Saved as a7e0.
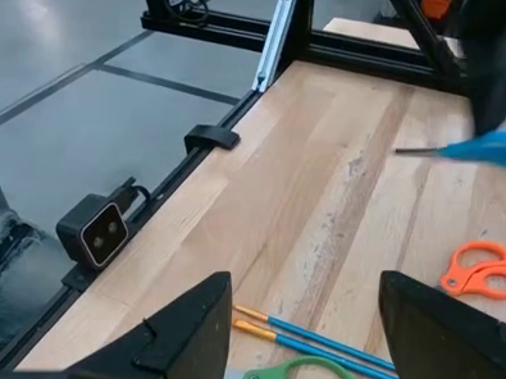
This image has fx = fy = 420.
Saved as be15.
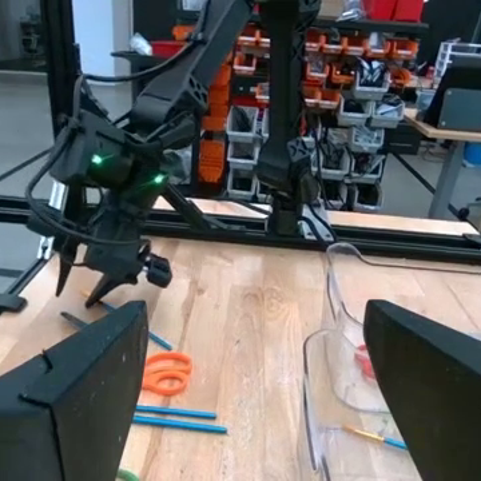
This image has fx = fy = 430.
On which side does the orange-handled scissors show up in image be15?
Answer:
left
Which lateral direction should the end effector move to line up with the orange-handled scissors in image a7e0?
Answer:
right
